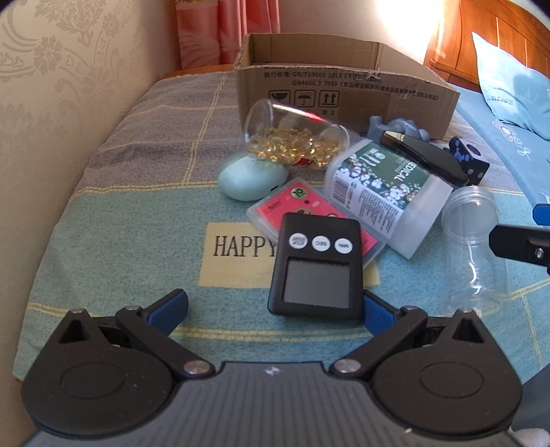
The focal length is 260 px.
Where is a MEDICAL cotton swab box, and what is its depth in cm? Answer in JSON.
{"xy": [385, 189], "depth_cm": 15.1}
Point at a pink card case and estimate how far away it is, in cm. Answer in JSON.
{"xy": [292, 202], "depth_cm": 18.5}
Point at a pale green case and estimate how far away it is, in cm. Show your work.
Location: (252, 177)
Endpoints: (221, 168), (276, 188)
Size in pixels = √((276 − 221)² + (188 − 168)²) = 59 px
Actual size ≈ 4.6 cm
Depth = focal length × actual size ÷ size in pixels = 260 × 4.6 ÷ 59 = 20.3 cm
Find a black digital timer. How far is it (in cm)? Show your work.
Location: (318, 264)
Endpoints: (274, 263), (361, 268)
Size in pixels = √((361 − 274)² + (268 − 263)²) = 87 px
Actual size ≈ 5.0 cm
Depth = focal length × actual size ÷ size in pixels = 260 × 5.0 ÷ 87 = 14.9 cm
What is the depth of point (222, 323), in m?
0.143
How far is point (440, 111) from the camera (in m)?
0.224
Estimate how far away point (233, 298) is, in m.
0.153
